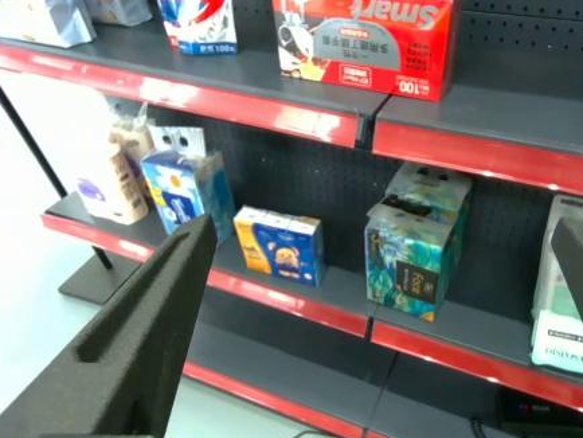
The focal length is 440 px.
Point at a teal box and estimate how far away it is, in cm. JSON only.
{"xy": [188, 183], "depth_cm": 81.1}
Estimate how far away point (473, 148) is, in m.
0.50
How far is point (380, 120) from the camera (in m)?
0.53
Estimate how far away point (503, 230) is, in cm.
88.3
